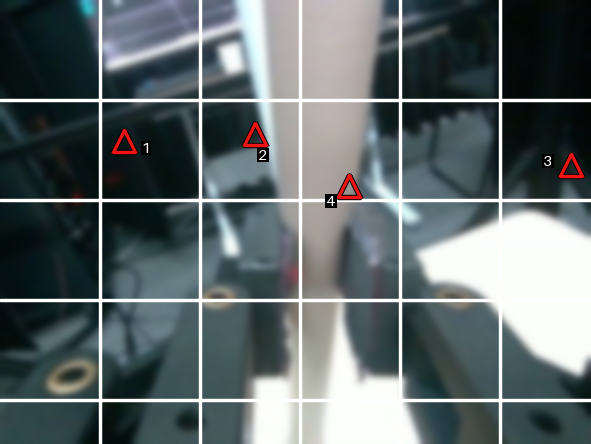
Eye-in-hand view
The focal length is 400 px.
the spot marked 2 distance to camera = 182 cm
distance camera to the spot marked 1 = 156 cm
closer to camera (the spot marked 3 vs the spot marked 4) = The spot marked 4
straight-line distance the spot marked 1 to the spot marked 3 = 157 cm
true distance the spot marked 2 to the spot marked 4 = 179 cm
